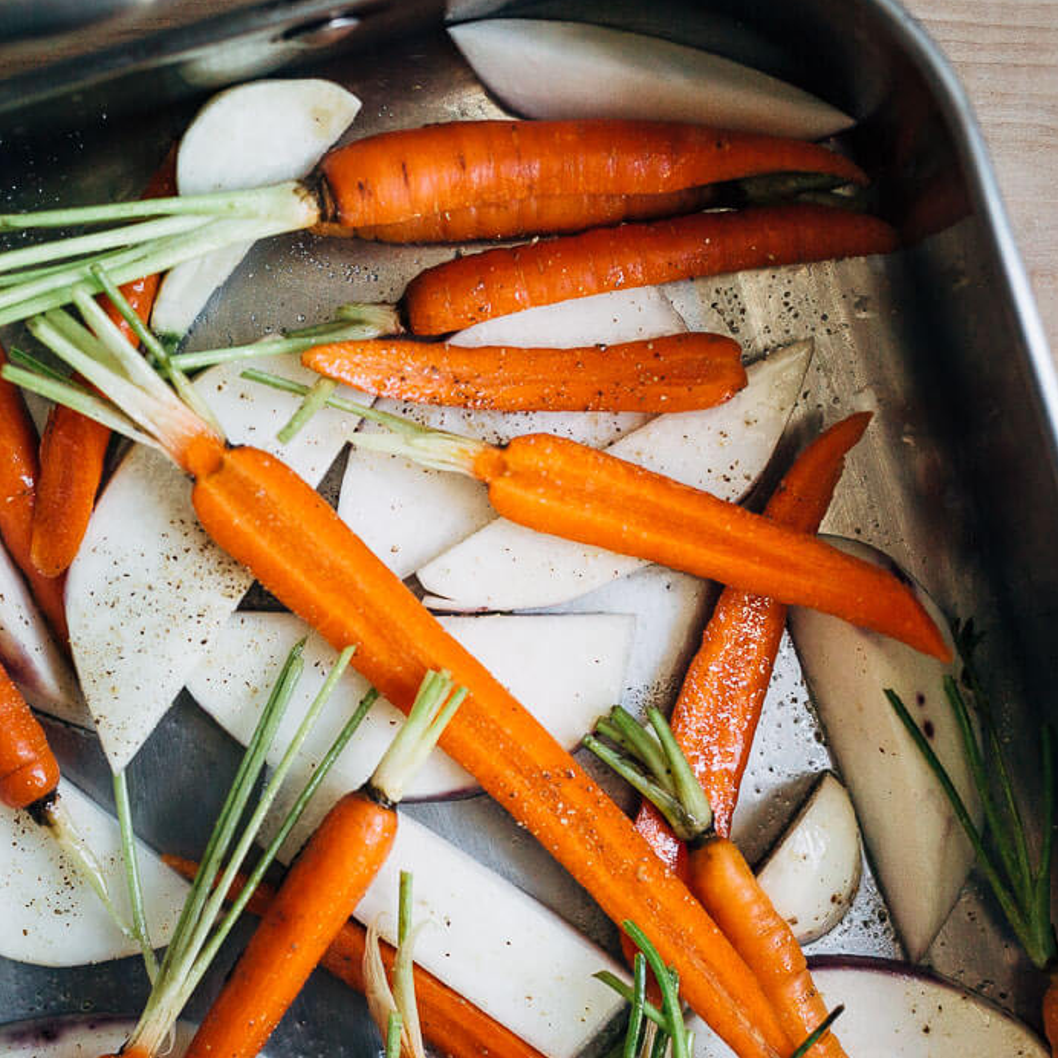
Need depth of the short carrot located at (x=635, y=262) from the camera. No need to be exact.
roughly 13 inches
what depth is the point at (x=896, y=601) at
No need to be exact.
roughly 13 inches
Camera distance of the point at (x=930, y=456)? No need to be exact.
roughly 14 inches
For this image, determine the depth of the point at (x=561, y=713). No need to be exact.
roughly 13 inches
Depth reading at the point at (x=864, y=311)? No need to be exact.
roughly 14 inches
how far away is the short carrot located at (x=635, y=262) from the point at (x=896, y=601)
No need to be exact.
roughly 4 inches
